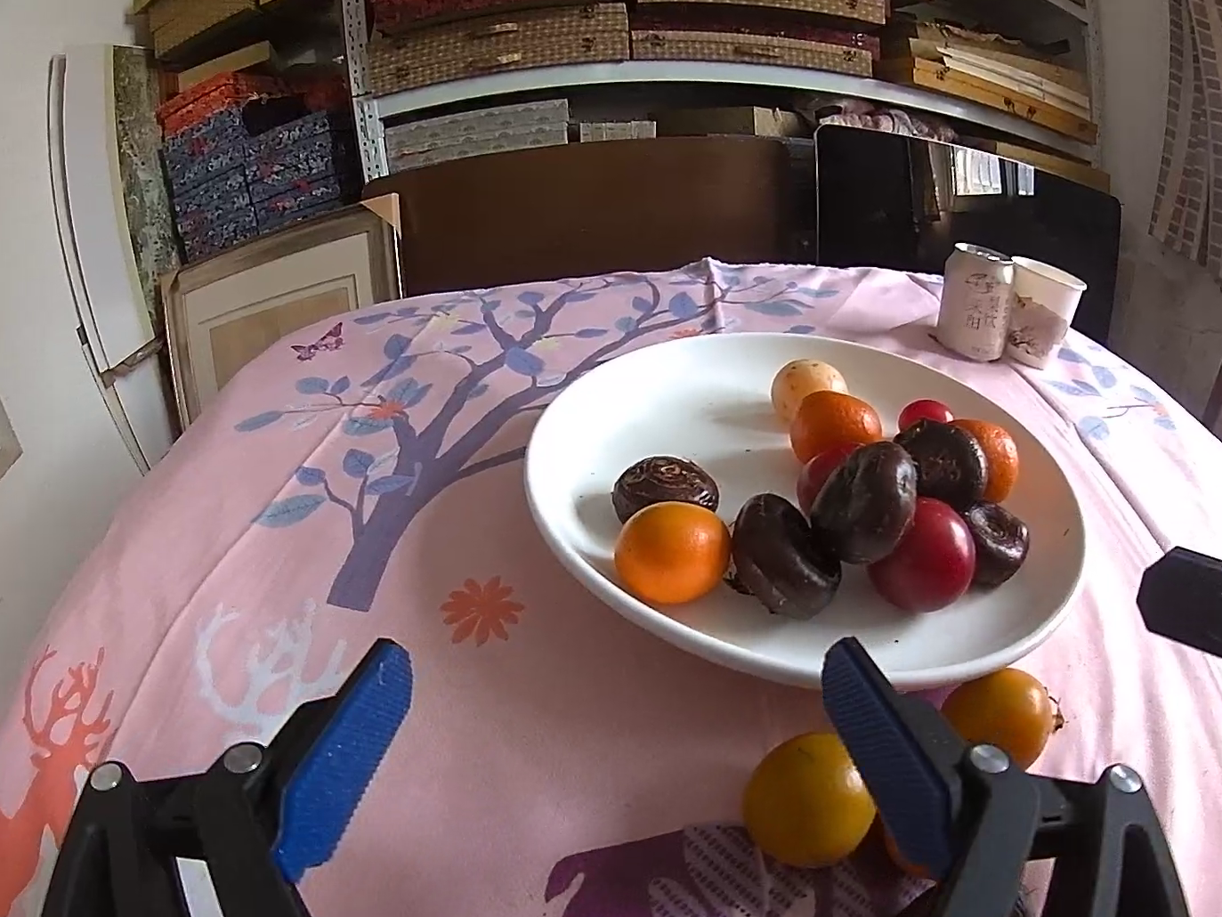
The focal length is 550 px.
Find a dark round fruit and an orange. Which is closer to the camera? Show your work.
Dark round fruit: pixel (655, 480), depth ≈ 21.4 cm
Orange: pixel (675, 548), depth ≈ 17.2 cm
Compare the depths: 17.2 < 21.4
Closer: orange
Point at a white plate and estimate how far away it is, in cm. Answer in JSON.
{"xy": [694, 400], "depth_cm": 30.3}
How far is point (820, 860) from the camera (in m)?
0.110
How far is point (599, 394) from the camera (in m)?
0.281
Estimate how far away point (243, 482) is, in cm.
28.2
